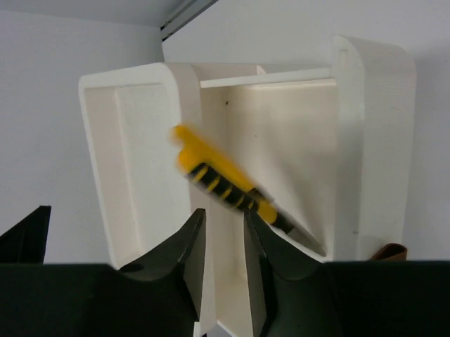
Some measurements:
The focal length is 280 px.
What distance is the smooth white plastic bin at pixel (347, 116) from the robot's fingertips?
79 mm.
